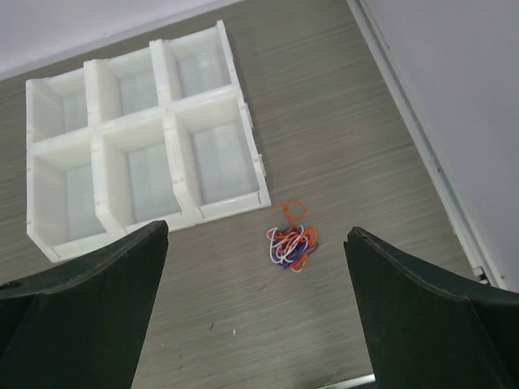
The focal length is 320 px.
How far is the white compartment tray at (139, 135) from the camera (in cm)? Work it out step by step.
Real span ≈ 36.0 cm
Opposite edges: (28, 171), (248, 112)
Span in the image = √((248 - 28)² + (171 - 112)²) = 228 px
Depth = focal length × real span / span in the image = 320 × 36.0 / 228 = 50.5 cm
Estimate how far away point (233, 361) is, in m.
0.452
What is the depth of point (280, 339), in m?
0.453
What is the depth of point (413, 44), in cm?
50.6
